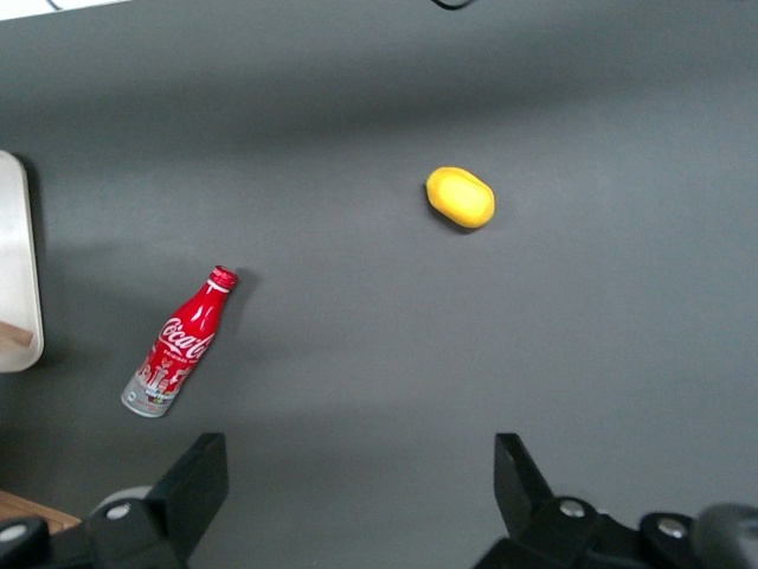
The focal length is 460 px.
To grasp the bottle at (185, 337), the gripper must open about 0.053 m.
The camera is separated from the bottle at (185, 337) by 0.515 m.
